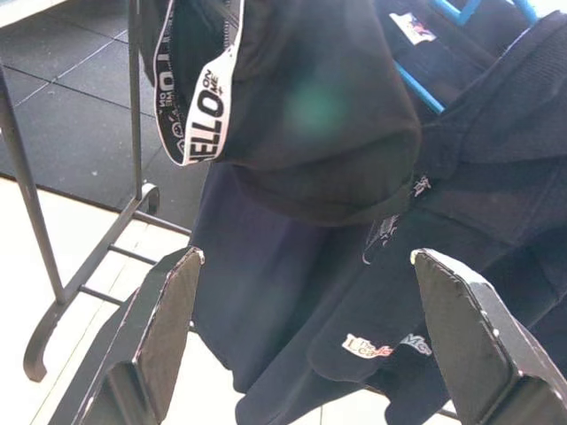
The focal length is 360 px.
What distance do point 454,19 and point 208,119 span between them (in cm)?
17.9

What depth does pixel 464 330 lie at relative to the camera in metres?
0.083

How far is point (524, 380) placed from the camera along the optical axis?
0.214 ft

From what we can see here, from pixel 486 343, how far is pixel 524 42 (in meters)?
0.180

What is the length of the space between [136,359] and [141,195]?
851 millimetres

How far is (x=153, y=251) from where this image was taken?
0.938 m

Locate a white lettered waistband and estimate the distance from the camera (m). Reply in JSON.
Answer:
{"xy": [199, 98], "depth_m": 0.216}

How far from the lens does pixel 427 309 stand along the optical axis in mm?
105

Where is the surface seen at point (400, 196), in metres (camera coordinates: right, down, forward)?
(0.074, -0.009, 0.231)

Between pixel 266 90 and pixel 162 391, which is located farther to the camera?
pixel 266 90

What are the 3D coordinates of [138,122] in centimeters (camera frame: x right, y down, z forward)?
(-29.0, -17.3, 70.4)

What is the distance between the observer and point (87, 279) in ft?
2.361

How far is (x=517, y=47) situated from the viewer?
0.615 feet

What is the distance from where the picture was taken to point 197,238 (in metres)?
0.419

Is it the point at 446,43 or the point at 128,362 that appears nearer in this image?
the point at 128,362

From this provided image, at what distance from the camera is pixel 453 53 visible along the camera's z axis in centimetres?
24.2

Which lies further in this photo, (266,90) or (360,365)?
(360,365)

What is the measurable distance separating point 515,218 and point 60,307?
0.728m
